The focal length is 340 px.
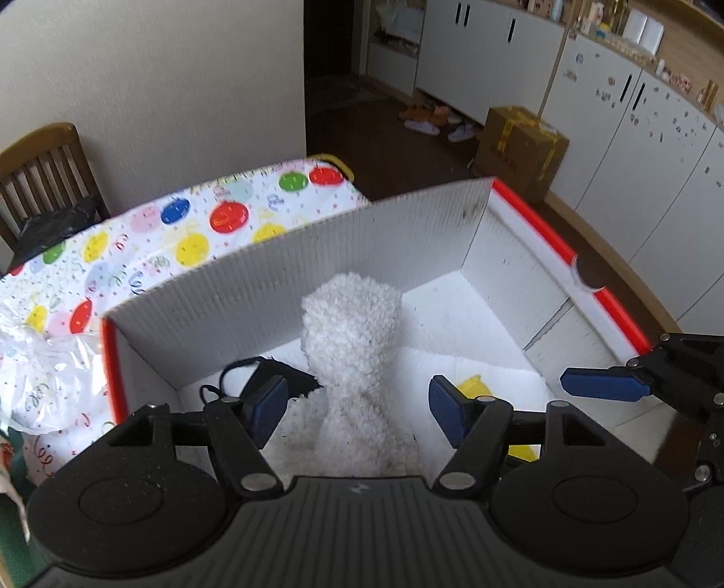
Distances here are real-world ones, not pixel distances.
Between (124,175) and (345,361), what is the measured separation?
1082mm

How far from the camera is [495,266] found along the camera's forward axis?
10.47 inches

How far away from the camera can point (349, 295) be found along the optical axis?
0.20m

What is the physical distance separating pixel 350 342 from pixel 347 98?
2498 mm

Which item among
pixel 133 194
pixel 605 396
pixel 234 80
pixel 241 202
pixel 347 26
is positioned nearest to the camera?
pixel 605 396

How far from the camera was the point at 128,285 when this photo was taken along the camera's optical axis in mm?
281

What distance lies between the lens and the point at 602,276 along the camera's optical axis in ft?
4.40

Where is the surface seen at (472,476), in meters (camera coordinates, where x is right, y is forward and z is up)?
(0.023, 0.061, -0.036)

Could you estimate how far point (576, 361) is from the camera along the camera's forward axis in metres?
0.21

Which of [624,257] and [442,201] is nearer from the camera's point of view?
[442,201]

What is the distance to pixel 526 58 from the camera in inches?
48.30

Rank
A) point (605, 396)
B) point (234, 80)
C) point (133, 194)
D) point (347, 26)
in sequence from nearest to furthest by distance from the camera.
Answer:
point (605, 396) → point (234, 80) → point (133, 194) → point (347, 26)

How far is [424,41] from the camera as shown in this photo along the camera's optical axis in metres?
1.71

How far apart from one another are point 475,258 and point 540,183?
1505mm

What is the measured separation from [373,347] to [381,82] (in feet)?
9.15

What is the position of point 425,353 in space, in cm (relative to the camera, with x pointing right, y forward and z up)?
(5.2, 25.7, -4.0)

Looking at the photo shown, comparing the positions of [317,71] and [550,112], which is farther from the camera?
[317,71]

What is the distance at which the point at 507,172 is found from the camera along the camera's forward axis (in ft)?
4.78

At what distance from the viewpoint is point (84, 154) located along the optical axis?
620mm

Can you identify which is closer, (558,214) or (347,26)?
(558,214)

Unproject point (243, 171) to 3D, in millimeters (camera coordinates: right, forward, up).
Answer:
(-413, 1101, 469)

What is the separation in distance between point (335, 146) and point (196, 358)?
1.80 meters

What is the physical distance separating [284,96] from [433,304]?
100.9 cm
